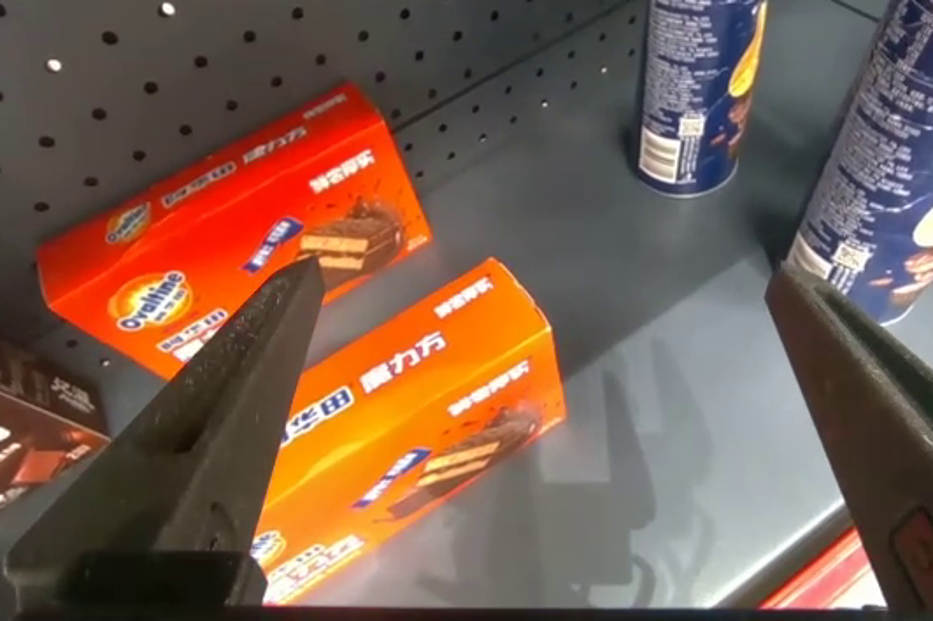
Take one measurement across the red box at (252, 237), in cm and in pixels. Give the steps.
Physical size ≈ 17.1 cm
Edges: (82, 328), (398, 160)
Apparent size = √((398 - 82)² + (328 - 160)²) = 358 px
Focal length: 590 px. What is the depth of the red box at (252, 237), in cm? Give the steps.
Distance = focal length × physical size / apparent size = 590 × 17.1 / 358 = 28.2 cm
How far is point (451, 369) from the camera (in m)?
0.20
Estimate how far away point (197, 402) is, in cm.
8.0
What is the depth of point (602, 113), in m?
0.41
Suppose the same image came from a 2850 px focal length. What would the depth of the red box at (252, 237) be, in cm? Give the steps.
Distance = focal length × physical size / apparent size = 2850 × 17.1 / 358 = 136.1 cm
